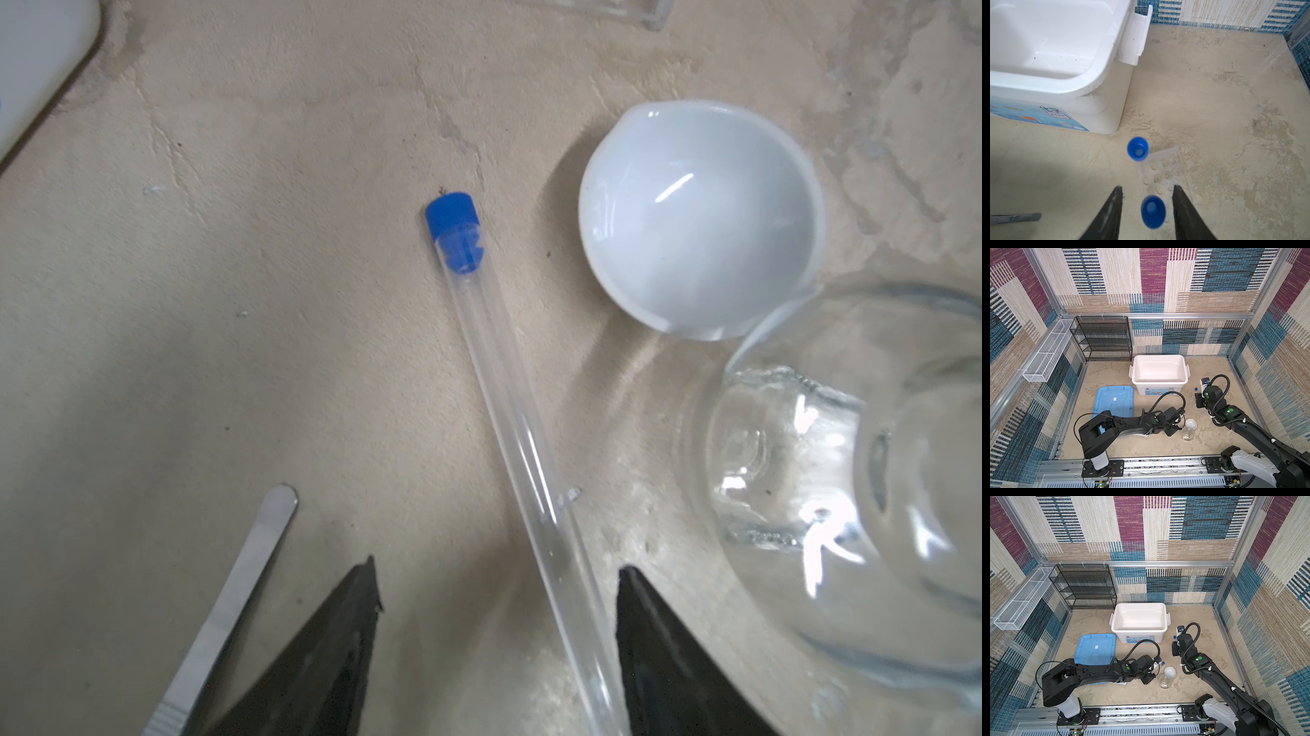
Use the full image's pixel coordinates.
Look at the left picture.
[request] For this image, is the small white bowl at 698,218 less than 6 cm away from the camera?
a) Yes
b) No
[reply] b)
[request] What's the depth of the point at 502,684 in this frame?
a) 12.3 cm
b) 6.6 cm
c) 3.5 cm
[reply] a)
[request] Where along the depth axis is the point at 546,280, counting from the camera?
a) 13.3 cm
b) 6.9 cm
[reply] a)
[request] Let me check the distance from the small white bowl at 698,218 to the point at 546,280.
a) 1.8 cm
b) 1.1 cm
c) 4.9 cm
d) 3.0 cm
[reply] c)
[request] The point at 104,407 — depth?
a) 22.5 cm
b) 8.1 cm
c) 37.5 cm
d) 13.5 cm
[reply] d)
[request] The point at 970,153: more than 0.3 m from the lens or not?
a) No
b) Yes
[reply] a)
